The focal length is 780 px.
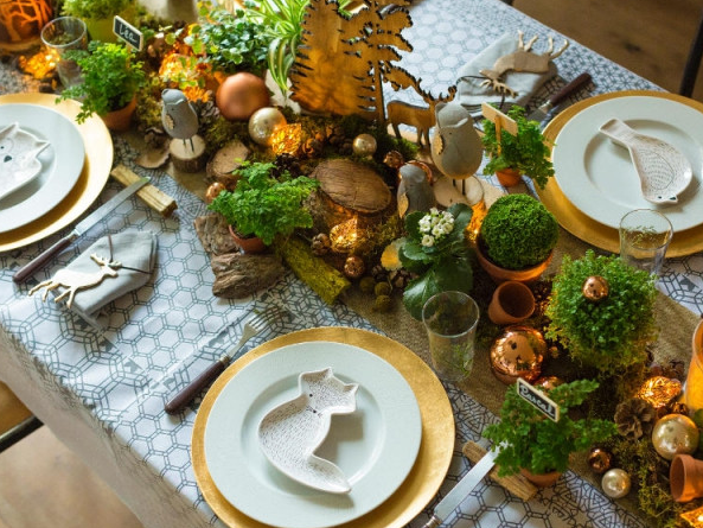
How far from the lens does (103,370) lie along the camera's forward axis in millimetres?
1364

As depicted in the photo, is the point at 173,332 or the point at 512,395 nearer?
the point at 512,395

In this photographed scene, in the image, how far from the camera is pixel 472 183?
1485 millimetres

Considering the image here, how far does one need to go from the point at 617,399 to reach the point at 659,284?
0.26 m

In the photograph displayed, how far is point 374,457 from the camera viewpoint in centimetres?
118

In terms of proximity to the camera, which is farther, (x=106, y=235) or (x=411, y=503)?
(x=106, y=235)

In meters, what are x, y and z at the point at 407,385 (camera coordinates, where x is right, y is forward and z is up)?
(0.09, 1.24, -0.19)

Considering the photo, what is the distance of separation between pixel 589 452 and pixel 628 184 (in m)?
0.53

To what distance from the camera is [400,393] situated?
123 cm

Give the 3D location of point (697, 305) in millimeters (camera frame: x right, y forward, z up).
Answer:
(598, 1341, -72)

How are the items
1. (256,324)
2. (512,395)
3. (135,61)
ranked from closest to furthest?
(512,395), (256,324), (135,61)

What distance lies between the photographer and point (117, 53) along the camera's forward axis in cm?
163

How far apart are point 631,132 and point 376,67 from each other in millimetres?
503

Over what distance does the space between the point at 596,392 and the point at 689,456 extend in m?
0.18

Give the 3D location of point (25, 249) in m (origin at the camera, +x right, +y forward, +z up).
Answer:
(-0.64, 1.54, 0.03)

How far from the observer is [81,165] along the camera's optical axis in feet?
5.26

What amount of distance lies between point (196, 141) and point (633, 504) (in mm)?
1084

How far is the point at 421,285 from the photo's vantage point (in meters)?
1.30

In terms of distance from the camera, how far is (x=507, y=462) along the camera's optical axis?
41.6 inches

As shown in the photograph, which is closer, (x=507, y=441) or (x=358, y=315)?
(x=507, y=441)

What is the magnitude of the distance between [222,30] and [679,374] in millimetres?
1150

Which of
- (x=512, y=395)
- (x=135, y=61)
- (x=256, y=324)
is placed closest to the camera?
(x=512, y=395)

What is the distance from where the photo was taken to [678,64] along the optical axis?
9.72 ft
